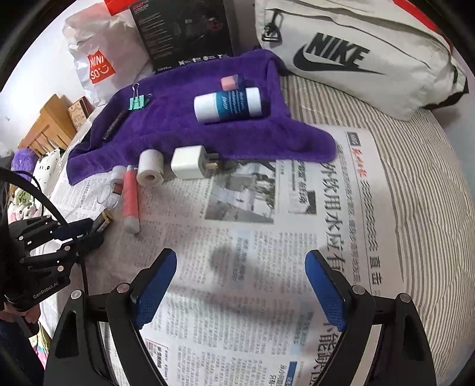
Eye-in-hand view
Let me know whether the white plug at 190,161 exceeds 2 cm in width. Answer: yes
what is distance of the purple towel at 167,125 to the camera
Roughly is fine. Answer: approx. 23 cm
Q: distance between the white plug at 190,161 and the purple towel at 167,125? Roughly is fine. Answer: approx. 11 cm
